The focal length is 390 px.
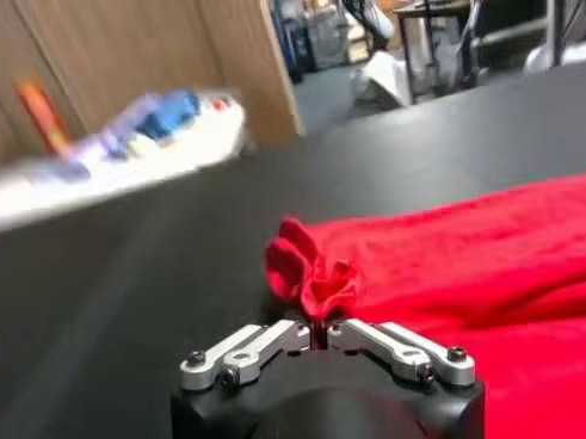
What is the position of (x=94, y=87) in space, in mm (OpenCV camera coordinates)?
(-639, -425, 1270)

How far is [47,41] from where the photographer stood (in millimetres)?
1188

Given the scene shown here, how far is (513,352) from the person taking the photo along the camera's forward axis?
0.21 metres

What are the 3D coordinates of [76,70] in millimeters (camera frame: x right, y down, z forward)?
(-680, -467, 1240)

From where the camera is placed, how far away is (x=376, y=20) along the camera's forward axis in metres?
3.45

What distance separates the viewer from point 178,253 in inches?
14.89

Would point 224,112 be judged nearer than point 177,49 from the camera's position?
Yes

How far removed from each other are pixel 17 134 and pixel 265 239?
1612 millimetres

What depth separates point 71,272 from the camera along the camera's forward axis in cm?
40.7

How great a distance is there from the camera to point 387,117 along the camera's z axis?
0.56m

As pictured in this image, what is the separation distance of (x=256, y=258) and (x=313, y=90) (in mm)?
4972

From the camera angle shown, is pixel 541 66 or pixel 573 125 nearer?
pixel 573 125

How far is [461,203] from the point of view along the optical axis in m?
0.30

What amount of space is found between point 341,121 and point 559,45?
1780 mm

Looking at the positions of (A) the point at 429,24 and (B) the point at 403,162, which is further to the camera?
(A) the point at 429,24

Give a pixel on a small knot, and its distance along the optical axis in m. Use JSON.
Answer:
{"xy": [310, 274], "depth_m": 0.260}

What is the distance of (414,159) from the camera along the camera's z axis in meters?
0.41

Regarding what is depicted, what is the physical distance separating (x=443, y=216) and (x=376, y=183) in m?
0.11
